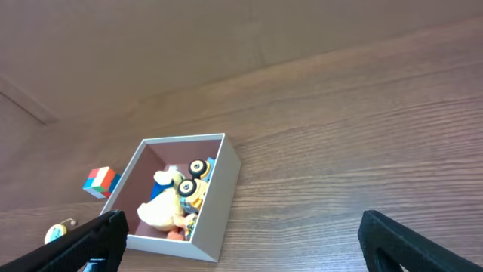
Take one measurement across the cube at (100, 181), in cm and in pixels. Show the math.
True size ≈ 7.1 cm
Endpoints: (93, 195), (109, 168)
Apparent size = √((109 − 93)² + (195 − 168)²) = 31 px
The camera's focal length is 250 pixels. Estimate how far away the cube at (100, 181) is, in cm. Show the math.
Distance = focal length × true size ÷ apparent size = 250 × 7.1 ÷ 31 = 57.3 cm
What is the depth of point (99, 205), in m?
0.554
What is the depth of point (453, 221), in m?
0.313
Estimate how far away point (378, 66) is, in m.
0.546
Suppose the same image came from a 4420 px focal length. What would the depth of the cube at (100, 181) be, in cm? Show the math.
Distance = focal length × true size ÷ apparent size = 4420 × 7.1 ÷ 31 = 1012.3 cm
